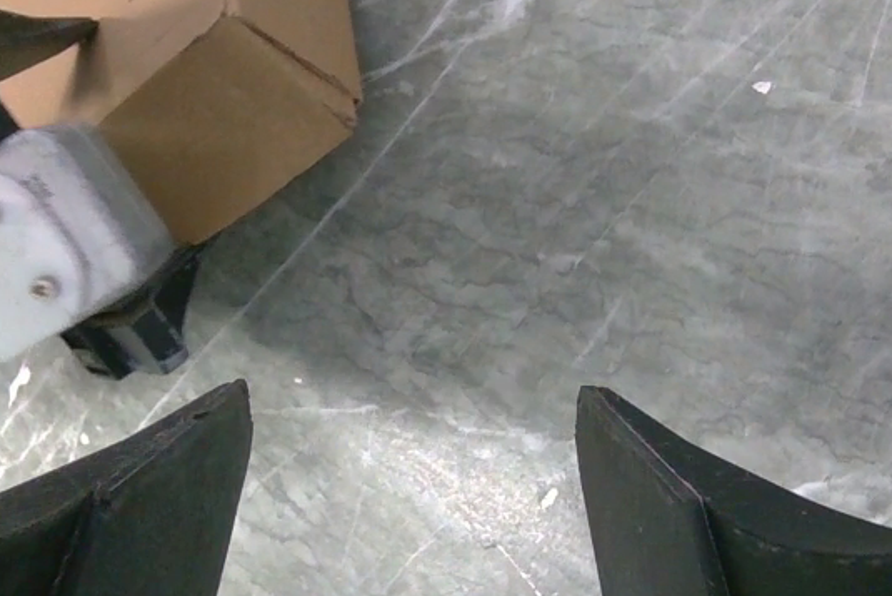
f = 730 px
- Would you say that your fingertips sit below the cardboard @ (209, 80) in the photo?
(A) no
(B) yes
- (B)
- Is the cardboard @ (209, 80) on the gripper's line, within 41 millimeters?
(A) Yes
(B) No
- (B)
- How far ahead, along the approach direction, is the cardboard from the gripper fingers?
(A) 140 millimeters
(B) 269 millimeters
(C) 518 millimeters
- (A)
